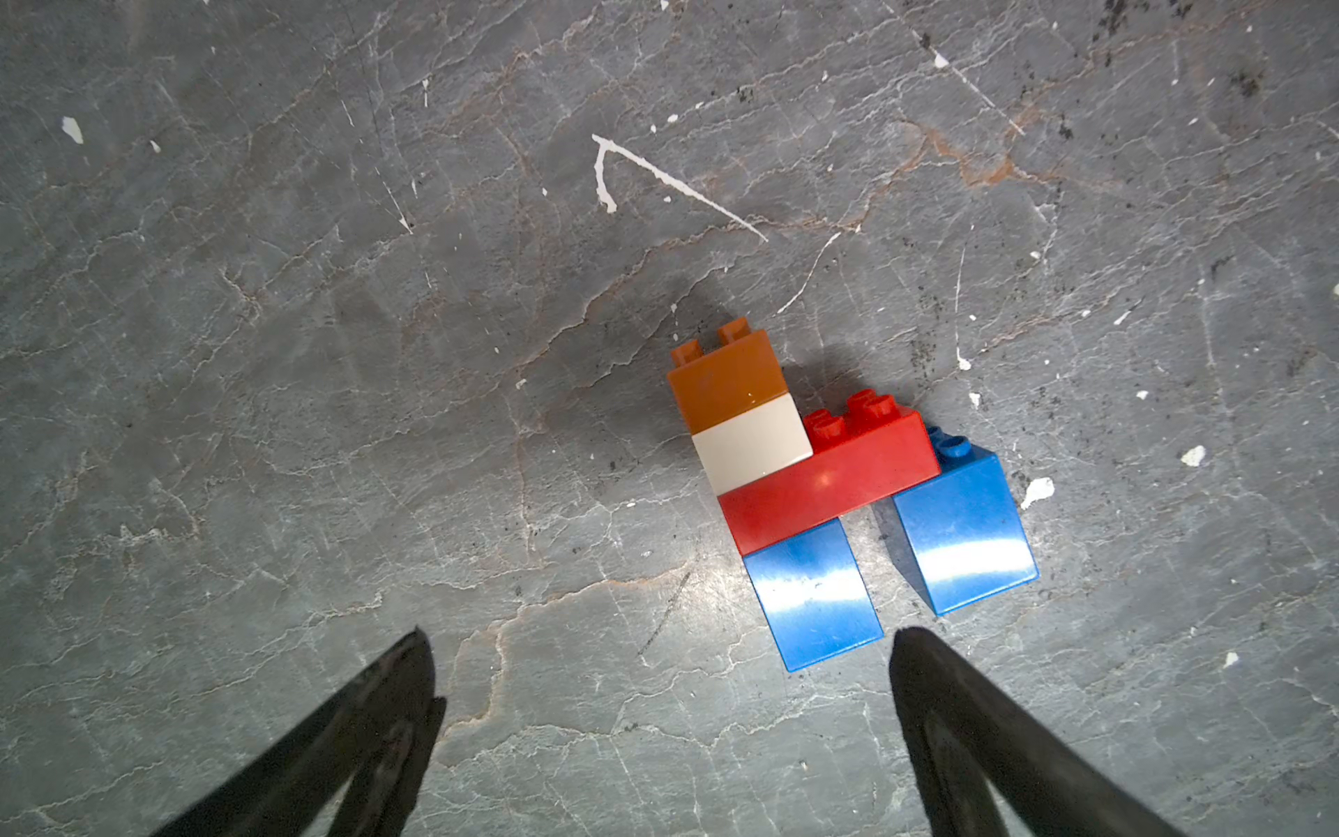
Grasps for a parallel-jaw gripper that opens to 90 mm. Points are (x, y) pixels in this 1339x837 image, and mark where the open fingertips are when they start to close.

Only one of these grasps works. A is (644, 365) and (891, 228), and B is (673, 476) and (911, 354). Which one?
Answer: B

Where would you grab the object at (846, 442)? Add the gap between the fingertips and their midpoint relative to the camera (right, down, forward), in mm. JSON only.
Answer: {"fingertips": [[723, 585], [899, 376]], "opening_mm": 90, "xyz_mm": [48, 26, 162]}

